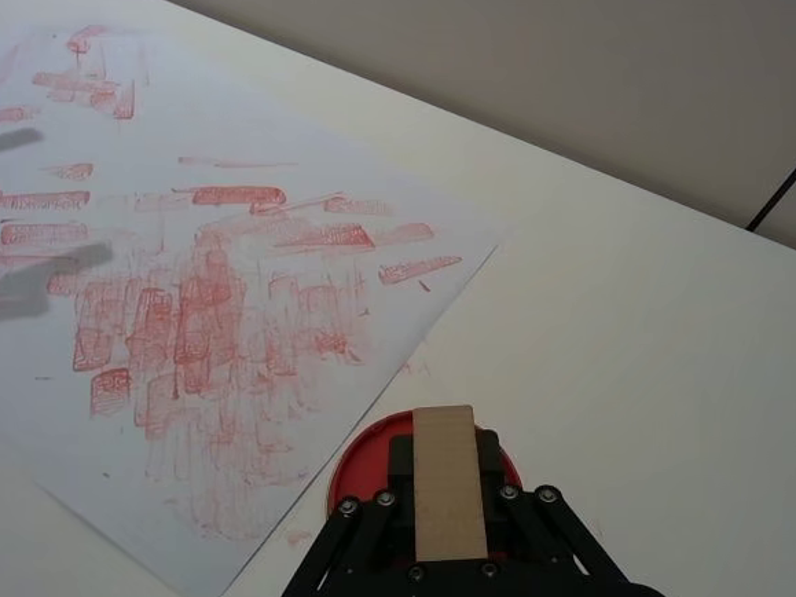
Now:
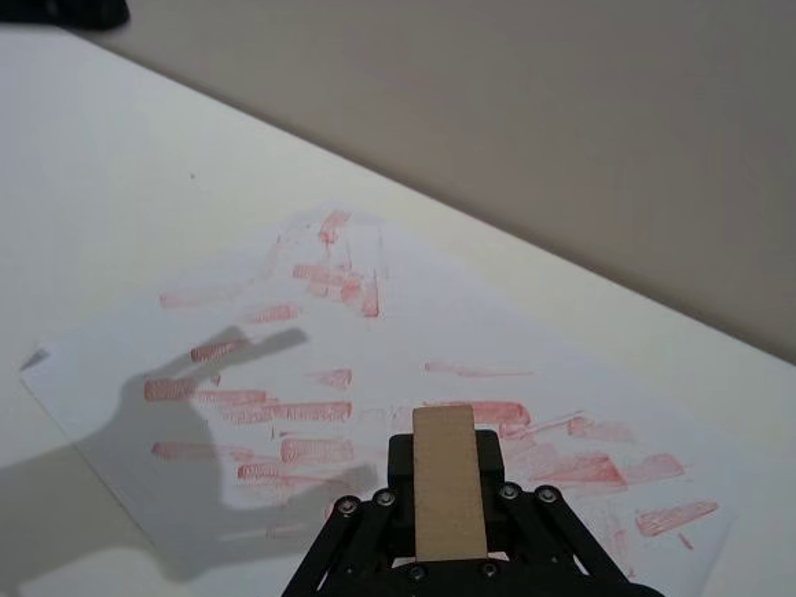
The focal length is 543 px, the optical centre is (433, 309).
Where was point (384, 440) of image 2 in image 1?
[123, 221]
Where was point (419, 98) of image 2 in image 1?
out of view
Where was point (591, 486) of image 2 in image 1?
[339, 248]
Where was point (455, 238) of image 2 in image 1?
[229, 51]
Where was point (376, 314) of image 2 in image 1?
[129, 116]
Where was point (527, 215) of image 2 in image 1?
[305, 25]
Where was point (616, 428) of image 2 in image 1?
[373, 204]
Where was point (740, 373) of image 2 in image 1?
[505, 158]
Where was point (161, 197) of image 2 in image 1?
out of view
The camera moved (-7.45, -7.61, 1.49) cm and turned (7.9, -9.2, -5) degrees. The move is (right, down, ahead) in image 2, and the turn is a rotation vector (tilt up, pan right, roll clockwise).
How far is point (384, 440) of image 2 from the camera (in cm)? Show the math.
Match in image 1: (123, 221)
Lens distortion: small
Corrected for the turn = (123, 221) rotated by (-7.9, 9.2, 5) degrees = (238, 280)
Disparity in y = 280 - 440 = -160 px
Pixels from centre = 280 - 309 = -29 px
Depth = (focal length * move down - pixels from centre * move ahead) / disparity = (543 * (-7.61) - (-29) * 1.49) / (-160) = (-4132.23 - (-43.21)) / (-160) = -4089.02 / (-160) = 25.6 cm
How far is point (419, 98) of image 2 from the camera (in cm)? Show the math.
Match in image 1: out of view, so can't triangulate
Depth: about 36.6 cm
